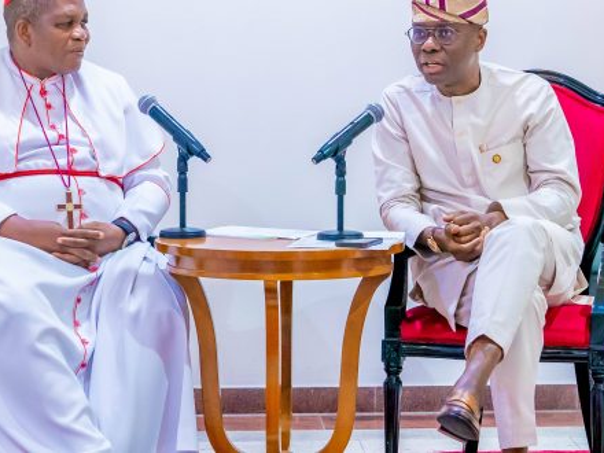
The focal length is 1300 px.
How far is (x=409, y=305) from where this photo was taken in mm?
5308

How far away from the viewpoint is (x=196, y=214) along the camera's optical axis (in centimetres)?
532

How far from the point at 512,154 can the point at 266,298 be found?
118 centimetres

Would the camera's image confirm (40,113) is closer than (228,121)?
Yes

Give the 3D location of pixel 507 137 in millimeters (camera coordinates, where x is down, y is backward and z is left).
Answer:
(-305, -4497, -708)

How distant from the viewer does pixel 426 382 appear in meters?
5.49

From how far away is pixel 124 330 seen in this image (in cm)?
399

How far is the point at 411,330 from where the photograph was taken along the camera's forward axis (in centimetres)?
419

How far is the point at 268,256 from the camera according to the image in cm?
361

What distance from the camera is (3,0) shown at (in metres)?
4.75

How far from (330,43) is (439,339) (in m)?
1.61

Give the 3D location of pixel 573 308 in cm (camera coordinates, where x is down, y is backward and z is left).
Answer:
(26, -414, -86)

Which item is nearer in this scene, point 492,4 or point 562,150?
point 562,150

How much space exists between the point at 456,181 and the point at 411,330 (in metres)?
0.61

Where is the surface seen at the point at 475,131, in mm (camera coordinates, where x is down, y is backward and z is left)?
(-329, -4499, -599)

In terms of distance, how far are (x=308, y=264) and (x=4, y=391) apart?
100cm

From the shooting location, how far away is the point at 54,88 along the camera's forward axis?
4.34 metres

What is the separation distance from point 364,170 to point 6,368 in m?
2.02

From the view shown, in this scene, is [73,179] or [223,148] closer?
[73,179]

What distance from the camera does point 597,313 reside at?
4053mm

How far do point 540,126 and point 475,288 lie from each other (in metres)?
0.82
